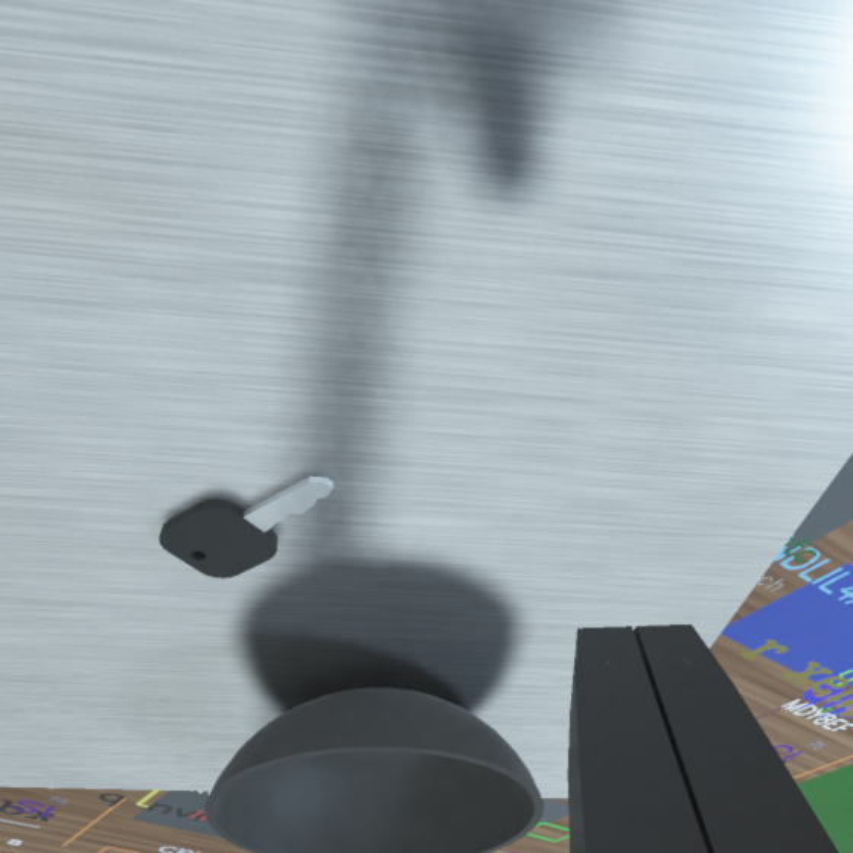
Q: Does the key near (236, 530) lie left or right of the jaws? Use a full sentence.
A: Relative to my fingers, the key near (236, 530) is on my left.
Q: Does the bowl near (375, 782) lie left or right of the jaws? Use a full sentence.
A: Relative to my fingers, the bowl near (375, 782) is on my left.
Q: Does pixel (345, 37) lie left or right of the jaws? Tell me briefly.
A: Relative to my fingers, pixel (345, 37) is on my left.
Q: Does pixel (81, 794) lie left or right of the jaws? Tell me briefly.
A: Relative to my fingers, pixel (81, 794) is on my left.
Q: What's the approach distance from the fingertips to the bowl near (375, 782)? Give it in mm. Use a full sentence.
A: For the fingertips to be even with the bowl near (375, 782), the arm must advance 110 mm.
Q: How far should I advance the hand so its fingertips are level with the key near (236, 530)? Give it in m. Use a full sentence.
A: Counting only the direction the gripper points, the key near (236, 530) is ahead of the jaw tips by 0.08 m.
